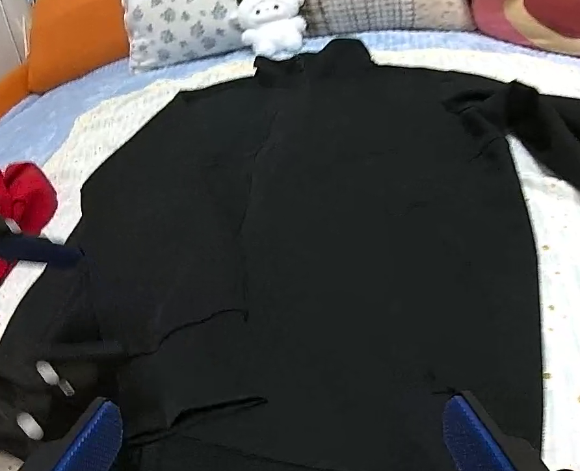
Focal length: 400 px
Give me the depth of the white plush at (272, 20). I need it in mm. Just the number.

721

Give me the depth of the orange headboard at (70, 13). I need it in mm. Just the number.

934

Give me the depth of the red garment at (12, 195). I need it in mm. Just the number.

446

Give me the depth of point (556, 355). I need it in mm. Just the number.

204

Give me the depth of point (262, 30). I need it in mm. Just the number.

727

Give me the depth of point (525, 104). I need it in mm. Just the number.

319

